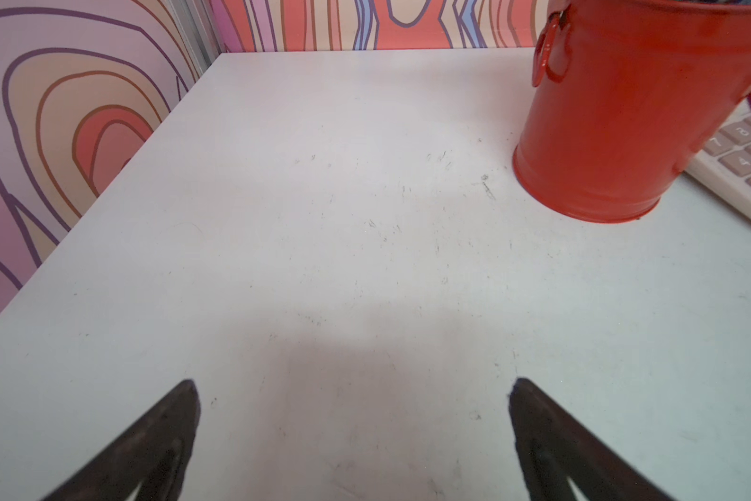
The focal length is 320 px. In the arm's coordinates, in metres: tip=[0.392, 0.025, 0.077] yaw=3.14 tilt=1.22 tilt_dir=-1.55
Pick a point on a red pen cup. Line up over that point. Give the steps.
Red pen cup: pixel (646, 66)
Going straight down, the gripper lands at: (362, 448)
Gap right in the picture ~ 0.134 m
Gap up in the picture ~ 0.111 m
Picture right, in the arm's axes = (cos(yaw), sin(yaw)) = (cos(3.14), sin(3.14)) = (-1.000, 0.002)
Picture up, in the arm's axes = (-sin(yaw), cos(yaw)) = (-0.002, -1.000)
Move = gap right * picture right + gap up * picture up = 0.134 * (-1.000, 0.002) + 0.111 * (-0.002, -1.000) = (-0.134, -0.111) m
Target = tip + move = (0.392, 0.025) + (-0.134, -0.111) = (0.258, -0.086) m
Distance to move = sqrt((-0.134)**2 + (-0.111)**2) = 0.174 m
Lined up before moving (within 0.02 m)? 0.174 >= 0.02, so no
